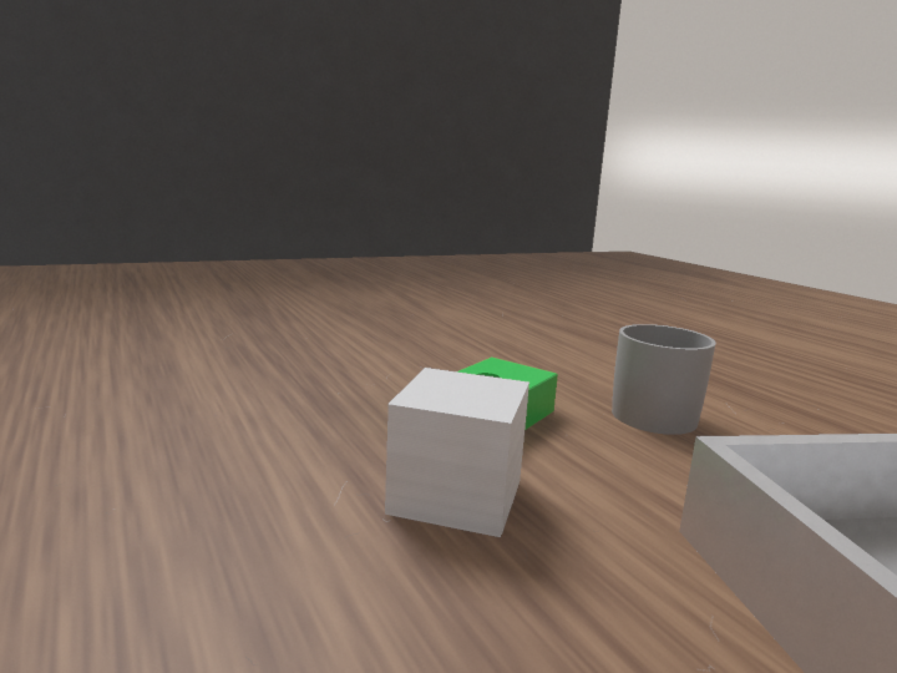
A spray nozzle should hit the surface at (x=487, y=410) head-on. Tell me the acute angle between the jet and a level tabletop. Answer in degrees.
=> 90°.
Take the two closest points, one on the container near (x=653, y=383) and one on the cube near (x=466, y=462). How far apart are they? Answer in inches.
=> 2.8 inches.
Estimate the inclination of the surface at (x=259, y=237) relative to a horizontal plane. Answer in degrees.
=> 90°.
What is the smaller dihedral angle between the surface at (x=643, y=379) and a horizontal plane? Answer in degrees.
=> 89°.
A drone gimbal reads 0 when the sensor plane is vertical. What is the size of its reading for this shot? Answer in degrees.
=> 16°.
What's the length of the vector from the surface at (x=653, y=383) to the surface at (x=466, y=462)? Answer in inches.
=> 4.3 inches.
